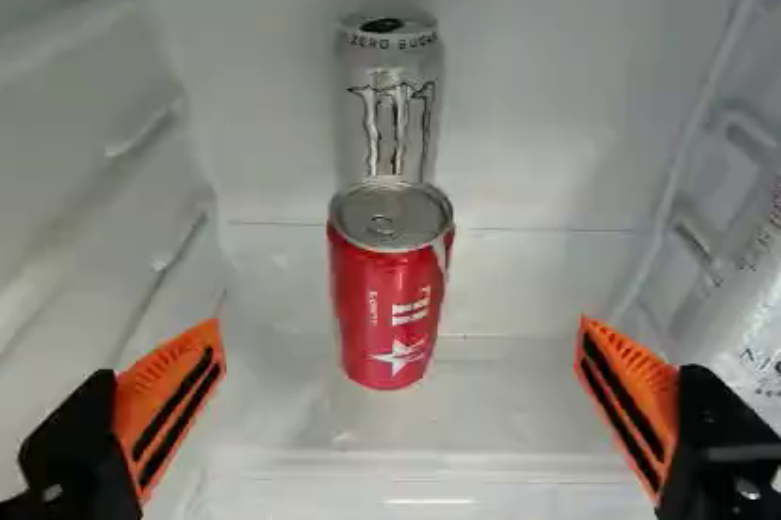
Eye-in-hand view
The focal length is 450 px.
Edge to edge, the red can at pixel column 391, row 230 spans 4.9cm.
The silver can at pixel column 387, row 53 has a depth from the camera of 23.2cm.
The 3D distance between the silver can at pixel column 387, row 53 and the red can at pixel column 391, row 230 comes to 10.3cm.
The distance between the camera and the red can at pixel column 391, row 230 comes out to 18.4cm.
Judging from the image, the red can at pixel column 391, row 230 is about 10.3cm long.
